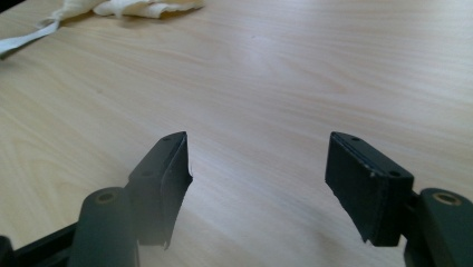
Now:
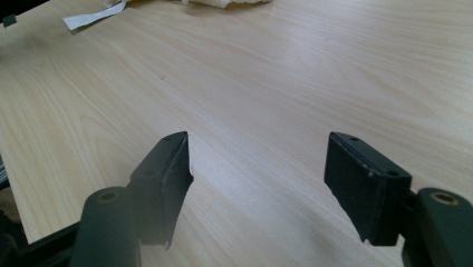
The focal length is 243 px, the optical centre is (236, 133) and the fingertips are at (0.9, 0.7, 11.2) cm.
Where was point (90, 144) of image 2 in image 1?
[25, 166]
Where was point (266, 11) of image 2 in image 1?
[199, 17]
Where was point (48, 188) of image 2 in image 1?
out of view
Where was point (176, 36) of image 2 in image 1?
[112, 49]
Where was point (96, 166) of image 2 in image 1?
[32, 188]
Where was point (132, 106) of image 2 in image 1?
[69, 123]
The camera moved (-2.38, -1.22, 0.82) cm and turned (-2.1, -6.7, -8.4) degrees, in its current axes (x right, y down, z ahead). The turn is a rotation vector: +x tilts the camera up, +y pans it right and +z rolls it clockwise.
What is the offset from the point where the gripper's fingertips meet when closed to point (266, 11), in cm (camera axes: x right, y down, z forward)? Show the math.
In image 1: (199, 17)
Lens distortion: small
With the camera's turn undone = (199, 17) rotated by (2.1, 6.7, 8.4) degrees = (245, 5)
Parallax in x = 245 - 266 = -21 px
Pixels from centre = 245 - 236 = 9 px
Depth = (focal length * move right - pixels from centre * move ahead) / parallax = (243 * (-2.38) - 9 * 0.82) / (-21) = (-578.34 - 7.38) / (-21) = -585.72 / (-21) = 27.9 cm
Right of the camera = (x - centre x) * depth / focal length = (266 - 236) * 27.9 / 243 = 3.4 cm
Down from the camera = (y - centre y) * depth / focal length = (11 - 133) * 27.9 / 243 = -14.0 cm
Offset = (right, down, depth) - fingertips = (3.4, -14.0, 27.9) - (0.9, 0.7, 11.2) = (2.5, -14.7, 16.7) cm
If I closed now, would that point be between the fingertips? no
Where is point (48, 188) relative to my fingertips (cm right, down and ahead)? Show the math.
In image 1: out of view, so can't triangulate
Depth by eye: about 17.9 cm
Right of the camera: about -14.0 cm
Down from the camera: about 4.1 cm
Offset = (right, down, depth) - fingertips = (-14.0, 4.1, 17.9) - (0.9, 0.7, 11.2) = (-14.9, 3.4, 6.7) cm
If I closed now, would that point be between the fingertips? no
